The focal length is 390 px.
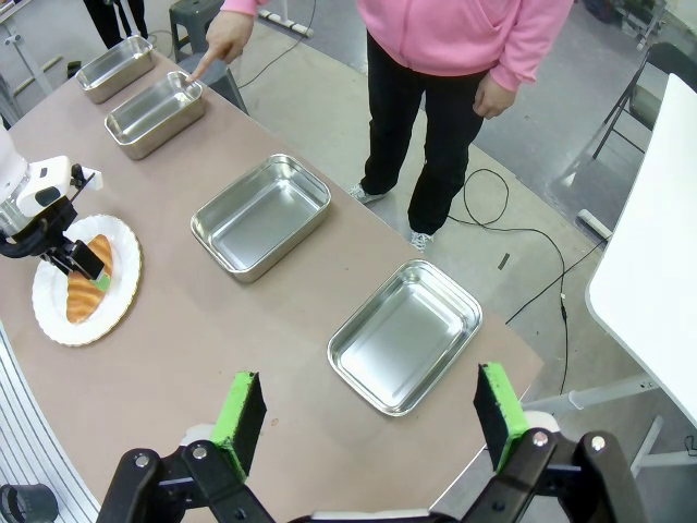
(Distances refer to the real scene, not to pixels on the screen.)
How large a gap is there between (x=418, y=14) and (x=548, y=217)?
134.8 centimetres

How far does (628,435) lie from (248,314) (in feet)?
5.415

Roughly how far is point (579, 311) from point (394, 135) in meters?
1.080

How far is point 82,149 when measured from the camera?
65.2cm

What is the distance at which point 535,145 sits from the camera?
189.0cm

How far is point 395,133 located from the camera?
1269 millimetres

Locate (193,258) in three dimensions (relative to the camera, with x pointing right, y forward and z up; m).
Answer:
(-0.234, 0.560, 0.016)

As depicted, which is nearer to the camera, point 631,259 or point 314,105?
point 631,259

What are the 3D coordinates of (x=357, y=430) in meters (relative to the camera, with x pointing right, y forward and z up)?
(0.011, 0.469, -0.204)

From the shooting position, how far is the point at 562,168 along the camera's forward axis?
1.830 meters

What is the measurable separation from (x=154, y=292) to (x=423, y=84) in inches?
34.05

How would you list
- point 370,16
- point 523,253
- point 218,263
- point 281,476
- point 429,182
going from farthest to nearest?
point 523,253 → point 429,182 → point 370,16 → point 218,263 → point 281,476

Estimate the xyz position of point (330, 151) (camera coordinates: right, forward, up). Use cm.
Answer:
(-9.0, 182.2, 56.0)

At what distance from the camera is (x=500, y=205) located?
170.8 centimetres

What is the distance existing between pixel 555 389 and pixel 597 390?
2.029 feet

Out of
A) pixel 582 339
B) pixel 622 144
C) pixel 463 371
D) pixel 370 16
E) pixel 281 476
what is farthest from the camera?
pixel 622 144

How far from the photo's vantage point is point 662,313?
21.61 inches

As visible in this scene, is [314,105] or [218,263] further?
[314,105]

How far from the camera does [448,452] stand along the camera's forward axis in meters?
0.459

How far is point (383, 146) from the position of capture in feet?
4.411

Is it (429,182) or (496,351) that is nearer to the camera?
(496,351)

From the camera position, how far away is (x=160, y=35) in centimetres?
225.5

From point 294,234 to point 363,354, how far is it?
18.6 centimetres
